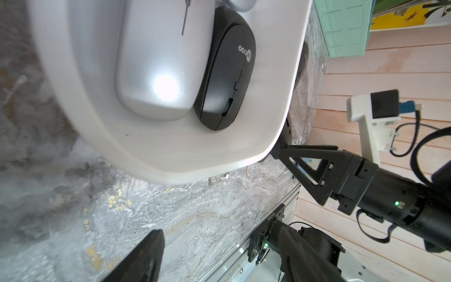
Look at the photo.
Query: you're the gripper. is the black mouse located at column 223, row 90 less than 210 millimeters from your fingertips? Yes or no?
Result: Yes.
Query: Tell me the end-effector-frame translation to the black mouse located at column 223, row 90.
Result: Shift 1 millimeter right, 66 millimeters up and 73 millimeters forward.
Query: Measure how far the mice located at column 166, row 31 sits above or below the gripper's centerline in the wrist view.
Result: Target offset 100 millimeters up.
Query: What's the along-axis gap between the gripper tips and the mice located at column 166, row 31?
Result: Close to 41 millimeters.
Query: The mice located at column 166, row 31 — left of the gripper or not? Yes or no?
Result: Yes.
